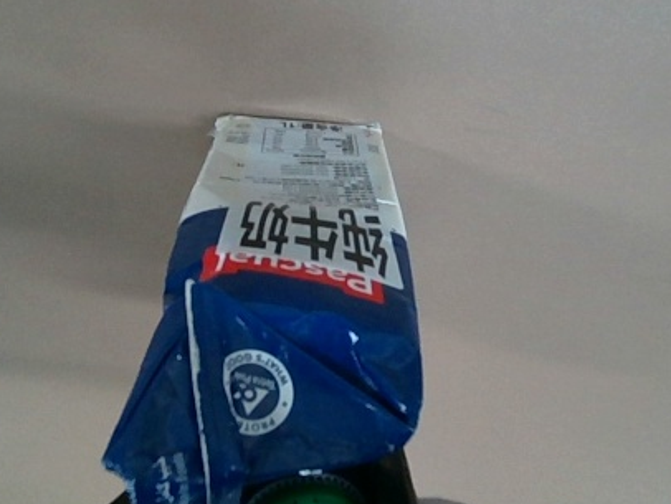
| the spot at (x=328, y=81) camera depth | 0.278 metres. |
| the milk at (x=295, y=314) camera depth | 0.141 metres. |
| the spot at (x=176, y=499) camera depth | 0.125 metres. |
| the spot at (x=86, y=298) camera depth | 0.327 metres. |
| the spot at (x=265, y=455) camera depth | 0.129 metres. |
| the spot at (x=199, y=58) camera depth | 0.271 metres. |
